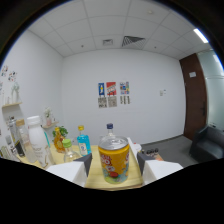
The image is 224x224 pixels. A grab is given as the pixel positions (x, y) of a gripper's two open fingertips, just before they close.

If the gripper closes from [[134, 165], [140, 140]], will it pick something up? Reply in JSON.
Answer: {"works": false, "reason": "misses"}

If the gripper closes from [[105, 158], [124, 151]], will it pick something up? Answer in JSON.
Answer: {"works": false, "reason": "too_narrow"}

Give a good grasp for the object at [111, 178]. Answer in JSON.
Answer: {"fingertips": [[95, 161], [129, 147]]}

